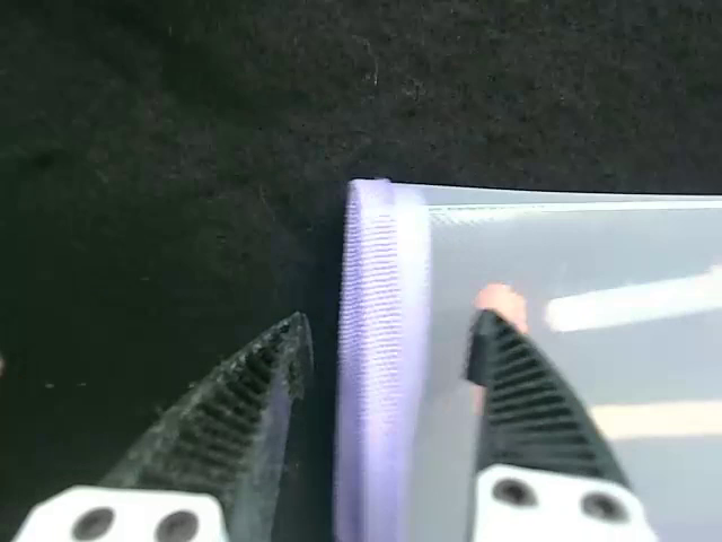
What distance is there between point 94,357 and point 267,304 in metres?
0.05

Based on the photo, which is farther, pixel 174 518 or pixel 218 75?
pixel 218 75

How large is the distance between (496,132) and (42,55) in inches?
5.70

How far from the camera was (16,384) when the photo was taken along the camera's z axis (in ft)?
0.48

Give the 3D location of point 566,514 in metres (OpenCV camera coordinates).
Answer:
(0.030, 0.035, 0.073)

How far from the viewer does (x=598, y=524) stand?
0.07 m

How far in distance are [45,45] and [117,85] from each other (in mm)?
24

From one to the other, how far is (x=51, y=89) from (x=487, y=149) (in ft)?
0.45

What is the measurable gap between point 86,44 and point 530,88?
5.66 inches

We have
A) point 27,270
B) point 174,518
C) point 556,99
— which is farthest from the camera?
point 556,99

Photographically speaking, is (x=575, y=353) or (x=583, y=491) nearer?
(x=583, y=491)

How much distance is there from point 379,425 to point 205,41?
12.7cm

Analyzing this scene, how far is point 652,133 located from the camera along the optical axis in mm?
183

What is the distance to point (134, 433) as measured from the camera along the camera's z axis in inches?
5.95

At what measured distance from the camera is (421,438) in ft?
0.53

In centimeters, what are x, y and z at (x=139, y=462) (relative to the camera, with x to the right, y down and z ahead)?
(-3.5, 3.2, 8.3)

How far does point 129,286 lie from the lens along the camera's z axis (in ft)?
0.50

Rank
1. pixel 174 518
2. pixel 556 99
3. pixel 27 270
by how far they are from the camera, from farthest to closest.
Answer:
pixel 556 99
pixel 27 270
pixel 174 518

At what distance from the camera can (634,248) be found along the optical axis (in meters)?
0.18

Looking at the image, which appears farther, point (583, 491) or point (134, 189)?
point (134, 189)

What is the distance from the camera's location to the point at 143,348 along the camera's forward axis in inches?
6.03

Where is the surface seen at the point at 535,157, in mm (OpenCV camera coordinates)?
(62, -37, 175)

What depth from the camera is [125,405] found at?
0.15 metres
